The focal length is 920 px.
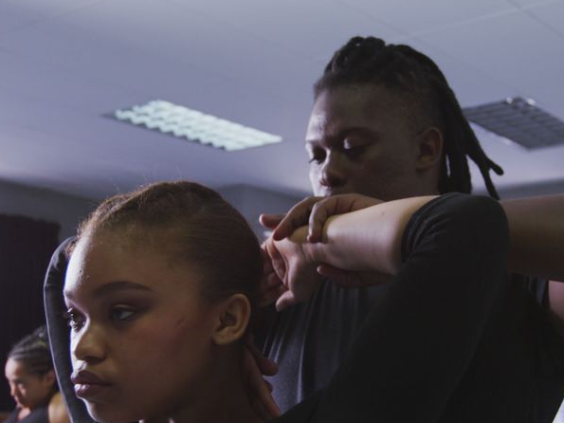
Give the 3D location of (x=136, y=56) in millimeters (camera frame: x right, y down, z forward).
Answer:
(-678, -722, 4364)

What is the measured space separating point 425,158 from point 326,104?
149 mm

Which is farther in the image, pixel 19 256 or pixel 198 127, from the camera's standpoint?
pixel 19 256

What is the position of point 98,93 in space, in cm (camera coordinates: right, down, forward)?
(-97, -63, 498)

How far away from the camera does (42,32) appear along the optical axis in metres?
4.11

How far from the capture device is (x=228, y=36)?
4.06m

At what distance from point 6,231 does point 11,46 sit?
3303 mm

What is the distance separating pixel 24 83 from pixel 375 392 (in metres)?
4.48

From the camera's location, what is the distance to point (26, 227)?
7.44 m

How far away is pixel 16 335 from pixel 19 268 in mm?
524

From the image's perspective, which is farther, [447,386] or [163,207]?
[163,207]

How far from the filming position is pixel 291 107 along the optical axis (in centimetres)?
515

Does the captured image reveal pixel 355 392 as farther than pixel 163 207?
No

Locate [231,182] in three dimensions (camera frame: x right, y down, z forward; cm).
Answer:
(-39, -23, 727)

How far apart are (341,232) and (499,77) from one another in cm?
390

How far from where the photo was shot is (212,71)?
4.56 meters

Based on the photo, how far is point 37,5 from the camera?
12.4 ft

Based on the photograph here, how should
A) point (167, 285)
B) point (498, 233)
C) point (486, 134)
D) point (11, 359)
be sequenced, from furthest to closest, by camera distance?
point (486, 134), point (11, 359), point (167, 285), point (498, 233)

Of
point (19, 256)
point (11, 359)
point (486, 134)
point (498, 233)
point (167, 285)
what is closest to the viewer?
point (498, 233)

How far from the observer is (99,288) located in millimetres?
817

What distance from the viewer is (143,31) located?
4.04 metres

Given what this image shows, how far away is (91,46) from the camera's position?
425cm

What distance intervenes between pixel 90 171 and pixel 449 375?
254 inches
